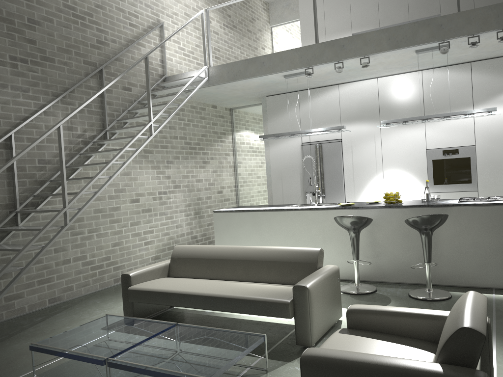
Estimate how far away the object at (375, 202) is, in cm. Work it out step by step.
Endpoints: (367, 202), (380, 202)
Real span ≈ 18.2 cm
Apparent span = 380 - 367 = 13 px
Focal length ≈ 440 px
Distance = focal length · real span / apparent span = 440 · 18.2 / 13 = 616.0 cm
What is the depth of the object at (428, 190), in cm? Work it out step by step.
Endpoints: (426, 180), (428, 201)
Real span ≈ 28.9 cm
Apparent span = √((428 - 426)² + (201 - 180)²) = 21 px
Distance = focal length · real span / apparent span = 440 · 28.9 / 21 = 605.5 cm
